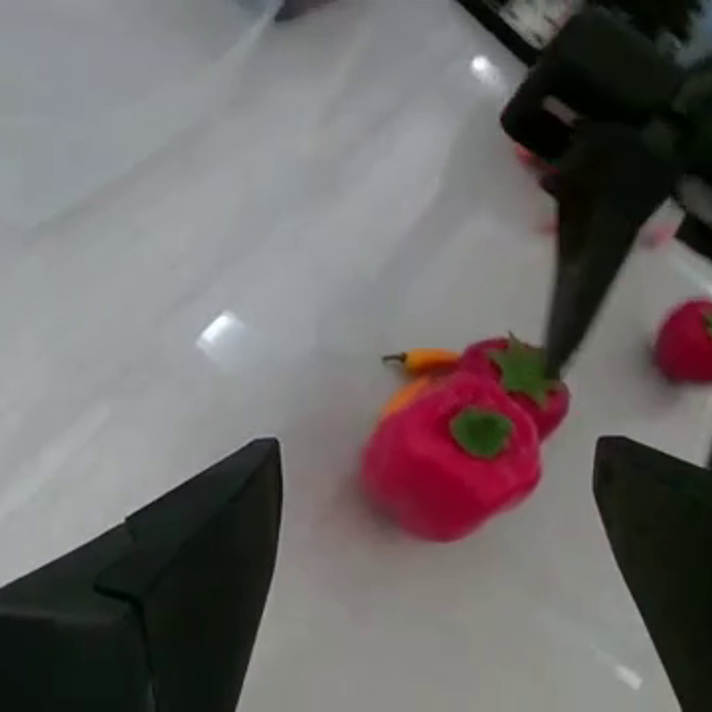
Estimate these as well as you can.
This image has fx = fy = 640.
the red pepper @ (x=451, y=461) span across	0.081 m
